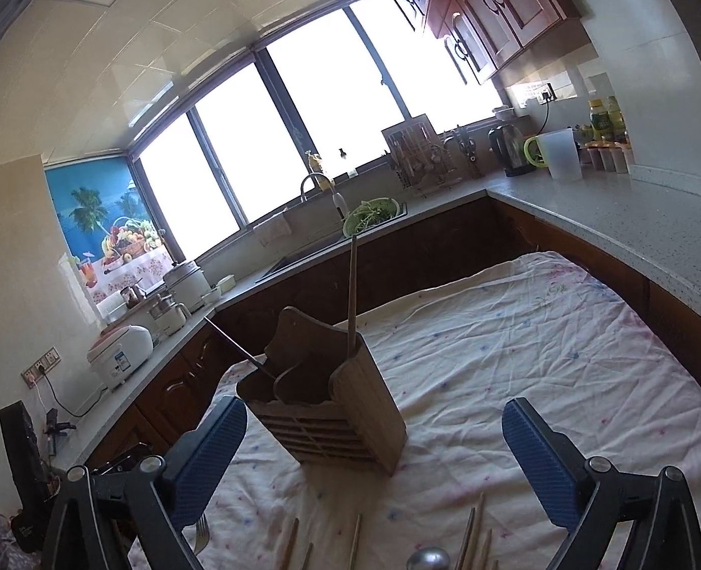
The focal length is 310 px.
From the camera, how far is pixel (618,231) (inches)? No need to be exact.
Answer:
15 inches
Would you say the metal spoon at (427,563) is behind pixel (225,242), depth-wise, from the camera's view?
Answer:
No
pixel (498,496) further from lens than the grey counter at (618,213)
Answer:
No
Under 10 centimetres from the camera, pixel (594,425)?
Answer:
No
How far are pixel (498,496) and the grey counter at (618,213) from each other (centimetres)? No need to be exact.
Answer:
55 centimetres
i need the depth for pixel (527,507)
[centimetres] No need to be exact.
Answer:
17 centimetres
